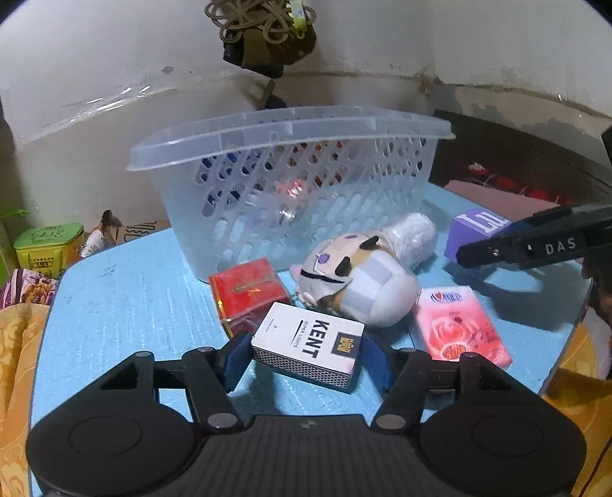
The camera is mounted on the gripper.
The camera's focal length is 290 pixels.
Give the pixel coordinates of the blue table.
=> <126, 298>
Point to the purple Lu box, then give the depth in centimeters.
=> <474, 233>, 19 cm
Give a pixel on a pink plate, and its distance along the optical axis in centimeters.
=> Not visible
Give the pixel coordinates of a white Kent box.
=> <310, 344>
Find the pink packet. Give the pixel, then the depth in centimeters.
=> <463, 328>, 15 cm
